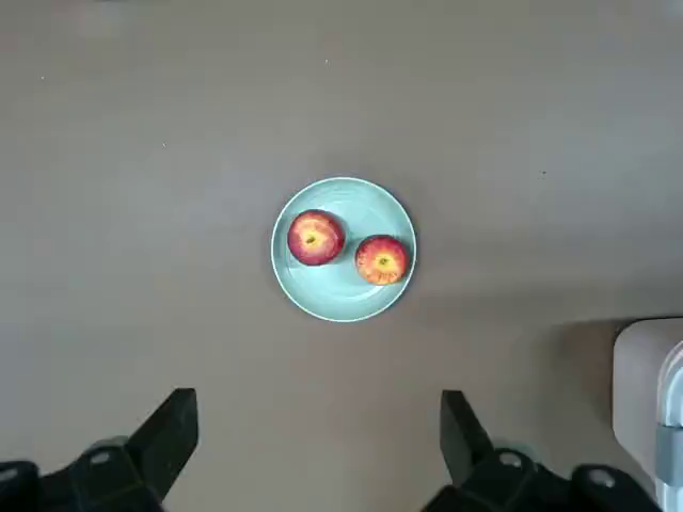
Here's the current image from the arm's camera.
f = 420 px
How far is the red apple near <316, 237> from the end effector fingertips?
37.8 centimetres in a straight line.

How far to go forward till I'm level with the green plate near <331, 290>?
Something like 43.5 centimetres.

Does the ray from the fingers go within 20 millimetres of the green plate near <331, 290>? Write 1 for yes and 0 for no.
0

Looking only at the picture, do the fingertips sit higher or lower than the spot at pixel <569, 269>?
In the picture, the fingertips appear lower than the spot at pixel <569, 269>.

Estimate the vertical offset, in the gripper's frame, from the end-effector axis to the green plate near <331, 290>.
It's 4.6 centimetres down in the gripper's frame.

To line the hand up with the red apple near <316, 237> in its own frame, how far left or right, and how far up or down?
Shift 3.2 centimetres left and 3.5 centimetres up.

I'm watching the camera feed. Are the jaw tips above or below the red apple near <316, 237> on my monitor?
The jaw tips appear below the red apple near <316, 237> in the picture.

